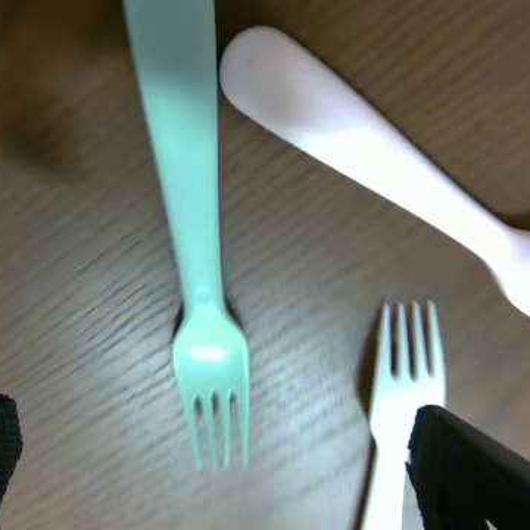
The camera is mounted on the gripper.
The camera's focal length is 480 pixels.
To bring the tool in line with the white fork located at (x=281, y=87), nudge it right.
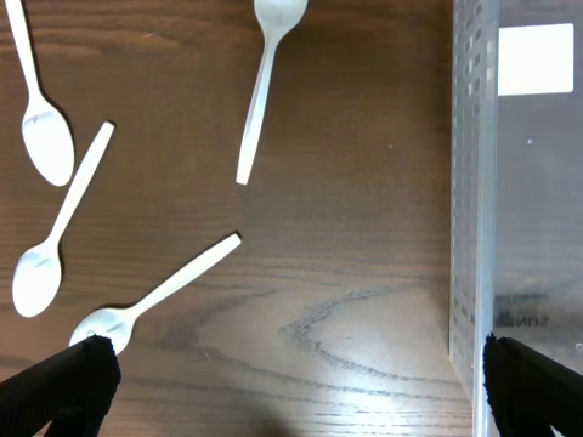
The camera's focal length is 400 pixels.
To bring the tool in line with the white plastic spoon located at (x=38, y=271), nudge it left.
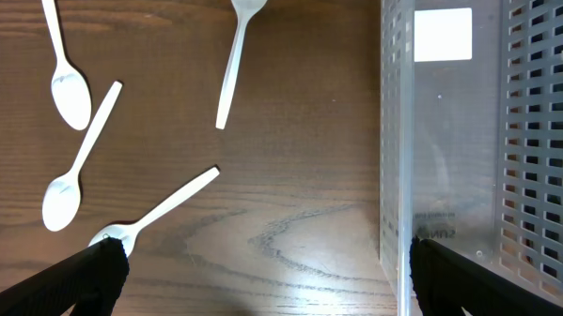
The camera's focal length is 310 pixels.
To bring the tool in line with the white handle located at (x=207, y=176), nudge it left.
